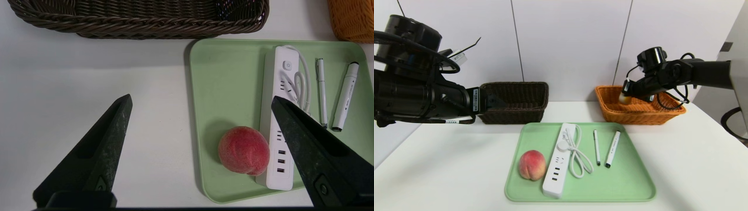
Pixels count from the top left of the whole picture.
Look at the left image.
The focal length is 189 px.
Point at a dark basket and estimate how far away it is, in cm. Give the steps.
Pixel: (140, 20)
Edges: (22, 20), (266, 20)
Span in pixels = 266 - 22 = 244 px
Real span ≈ 27.6 cm
Distance from the camera = focal length · real span / span in pixels = 189 · 27.6 / 244 = 21.4 cm
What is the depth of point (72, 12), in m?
0.272
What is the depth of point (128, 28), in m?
0.207
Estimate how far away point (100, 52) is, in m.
0.293
